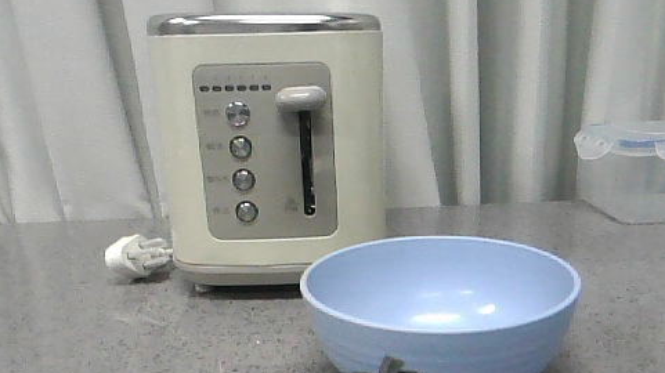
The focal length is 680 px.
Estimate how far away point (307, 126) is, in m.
0.41
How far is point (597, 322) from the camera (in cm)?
40.6
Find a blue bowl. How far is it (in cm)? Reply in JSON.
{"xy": [472, 311], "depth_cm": 38.0}
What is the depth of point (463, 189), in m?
0.70
